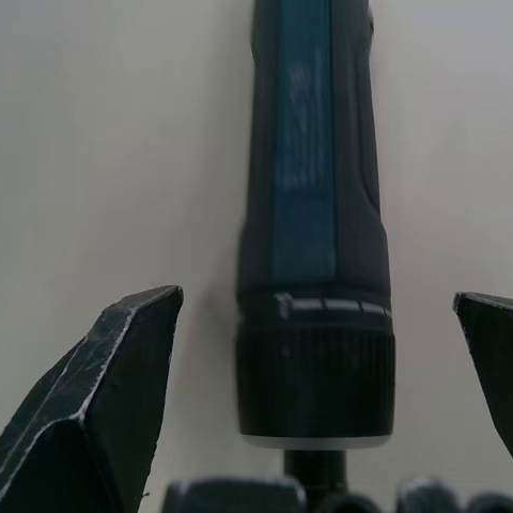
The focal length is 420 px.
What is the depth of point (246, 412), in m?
0.08
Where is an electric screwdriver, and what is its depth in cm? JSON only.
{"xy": [316, 350], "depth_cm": 8.1}
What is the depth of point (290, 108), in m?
0.10
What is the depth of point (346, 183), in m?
0.09
